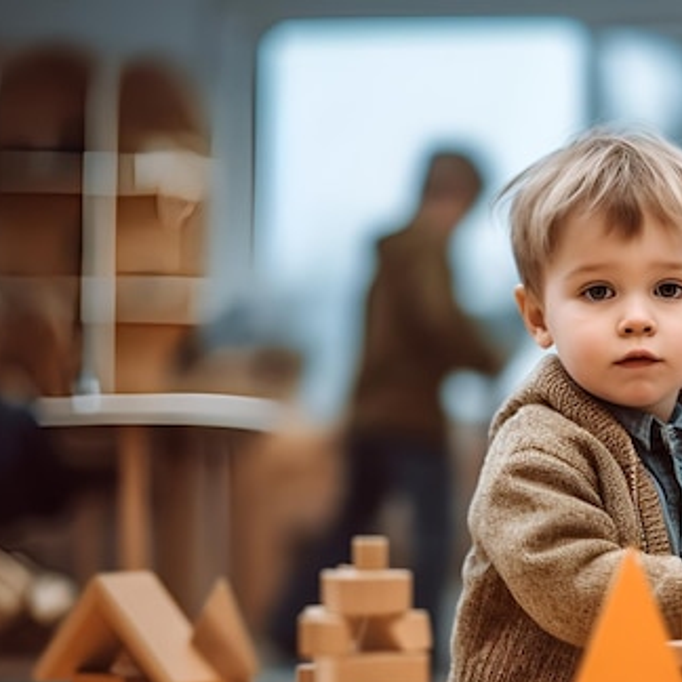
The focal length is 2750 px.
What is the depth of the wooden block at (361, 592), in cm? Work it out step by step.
Endpoints: (321, 591), (412, 591)
Real size ≈ 4.1 cm
Size in pixels = 412 - 321 = 91 px
Distance from the camera = focal length * real size / size in pixels = 2750 * 4.1 / 91 = 123.9 cm
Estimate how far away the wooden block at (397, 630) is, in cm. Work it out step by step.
Endpoints: (354, 632), (431, 631)
Real size ≈ 3.5 cm
Size in pixels = sqrt((431 - 354)^2 + (632 - 631)^2) = 77 px
Distance from the camera = focal length * real size / size in pixels = 2750 * 3.5 / 77 = 125.0 cm
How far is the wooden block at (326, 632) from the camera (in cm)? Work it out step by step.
Endpoints: (297, 642), (354, 642)
Real size ≈ 2.6 cm
Size in pixels = 354 - 297 = 57 px
Distance from the camera = focal length * real size / size in pixels = 2750 * 2.6 / 57 = 125.4 cm
